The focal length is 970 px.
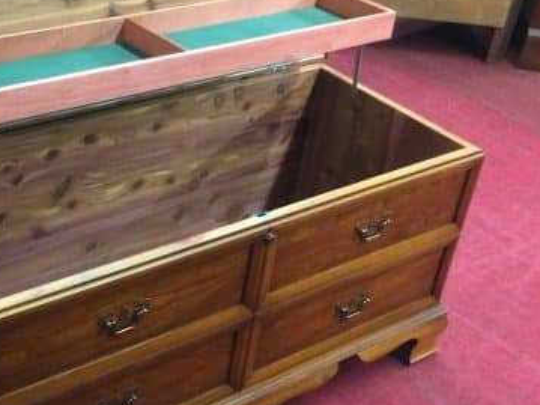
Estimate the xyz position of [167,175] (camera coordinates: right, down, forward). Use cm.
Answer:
(-22, -6, 210)

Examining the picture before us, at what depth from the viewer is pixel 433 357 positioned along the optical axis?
2.23m

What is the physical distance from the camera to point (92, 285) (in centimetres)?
143

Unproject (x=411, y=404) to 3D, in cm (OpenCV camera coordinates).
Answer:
(29, 42, 208)

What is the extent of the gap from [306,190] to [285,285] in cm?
60

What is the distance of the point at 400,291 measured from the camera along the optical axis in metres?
2.08

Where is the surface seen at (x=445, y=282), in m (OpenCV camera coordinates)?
(0.41, 0.19, 2.32)

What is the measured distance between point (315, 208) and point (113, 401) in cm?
48

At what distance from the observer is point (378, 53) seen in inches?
152

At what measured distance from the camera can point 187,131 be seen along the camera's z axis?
2078 millimetres

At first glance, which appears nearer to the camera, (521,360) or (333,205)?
(333,205)

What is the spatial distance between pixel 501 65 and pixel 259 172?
190 cm

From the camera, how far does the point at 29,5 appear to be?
5.48 feet

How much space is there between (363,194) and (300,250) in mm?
159

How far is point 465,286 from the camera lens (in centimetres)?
250

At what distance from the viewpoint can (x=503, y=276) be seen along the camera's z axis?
101 inches

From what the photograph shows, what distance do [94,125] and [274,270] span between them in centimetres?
47

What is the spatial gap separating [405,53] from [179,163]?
1.98 m

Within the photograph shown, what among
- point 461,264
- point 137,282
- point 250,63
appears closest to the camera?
point 137,282

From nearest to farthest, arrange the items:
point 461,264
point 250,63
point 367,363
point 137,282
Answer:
point 137,282, point 250,63, point 367,363, point 461,264

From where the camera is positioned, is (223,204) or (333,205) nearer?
(333,205)

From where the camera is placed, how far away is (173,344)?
164 centimetres

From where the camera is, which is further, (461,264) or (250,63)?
(461,264)
